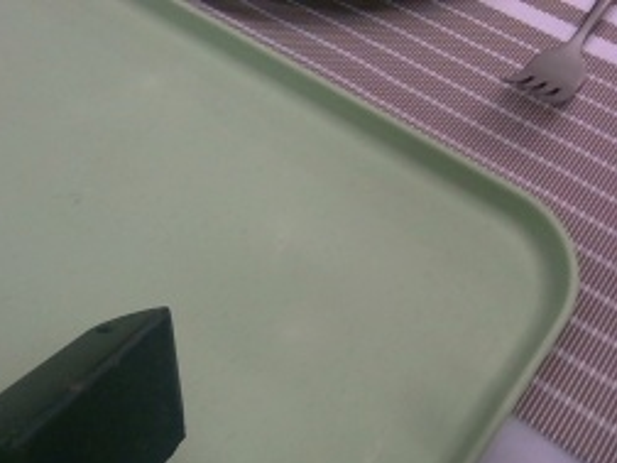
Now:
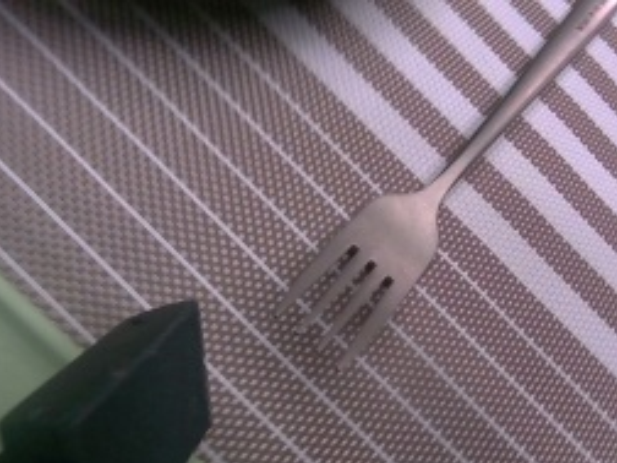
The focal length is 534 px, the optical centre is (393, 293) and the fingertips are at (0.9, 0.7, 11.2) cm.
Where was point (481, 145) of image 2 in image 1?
[598, 14]
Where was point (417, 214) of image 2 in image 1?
[567, 57]
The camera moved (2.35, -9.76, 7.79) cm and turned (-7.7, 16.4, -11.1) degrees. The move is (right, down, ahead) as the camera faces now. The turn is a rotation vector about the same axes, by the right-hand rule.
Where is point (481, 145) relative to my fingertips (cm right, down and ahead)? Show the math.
In image 1: (598, 14)
Lens distortion: small
With the camera's turn undone = (598, 14) rotated by (7.7, -16.4, 11.1) degrees = (501, -25)
Shift in y = -25 - 145 = -170 px
Pixels from centre = -25 - 293 = -318 px
Depth = (focal length · move down - pixels from centre · move ahead) / shift = (534 · (-9.76) - (-318) · 7.79) / (-170) = (-5211.84 - (-2477.22)) / (-170) = -2734.62 / (-170) = 16.1 cm
Right of the camera = (x - centre x) · depth / focal length = (481 - 393) · 16.1 / 534 = 2.7 cm
Down from the camera = (y - centre y) · depth / focal length = (145 - 293) · 16.1 / 534 = -4.5 cm
Offset = (right, down, depth) - fingertips = (2.7, -4.5, 16.1) - (0.9, 0.7, 11.2) = (1.8, -5.2, 4.9) cm
Between the fingers? no
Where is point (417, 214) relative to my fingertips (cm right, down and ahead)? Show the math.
In image 1: (567, 57)
Lens distortion: small
With the camera's turn undone = (567, 57) rotated by (7.7, -16.4, 11.1) degrees = (463, 8)
Shift in y = 8 - 214 = -206 px
Pixels from centre = 8 - 293 = -285 px
Depth = (focal length · move down - pixels from centre · move ahead) / shift = (534 · (-9.76) - (-285) · 7.79) / (-206) = (-5211.84 - (-2220.15)) / (-206) = -2991.69 / (-206) = 14.5 cm
Right of the camera = (x - centre x) · depth / focal length = (417 - 393) · 14.5 / 534 = 0.7 cm
Down from the camera = (y - centre y) · depth / focal length = (214 - 293) · 14.5 / 534 = -2.1 cm
Offset = (right, down, depth) - fingertips = (0.7, -2.1, 14.5) - (0.9, 0.7, 11.2) = (-0.2, -2.8, 3.3) cm
Between the fingers? no
